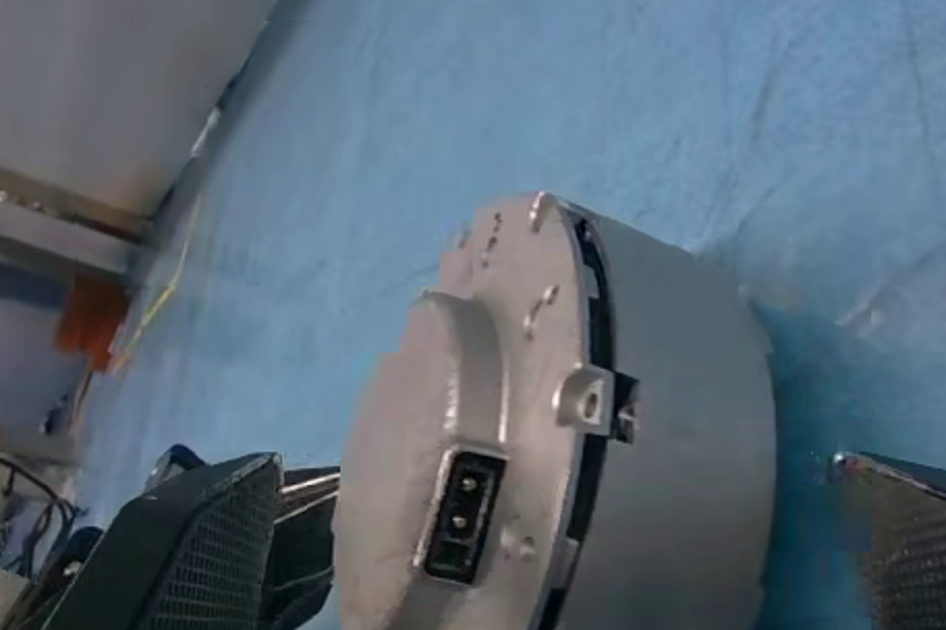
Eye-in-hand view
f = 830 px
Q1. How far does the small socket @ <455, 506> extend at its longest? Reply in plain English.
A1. 1.7 cm, roughly.

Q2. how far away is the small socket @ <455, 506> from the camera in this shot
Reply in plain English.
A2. Depth: 10.7 cm.

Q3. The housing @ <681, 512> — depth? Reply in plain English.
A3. 9.9 cm from the camera.

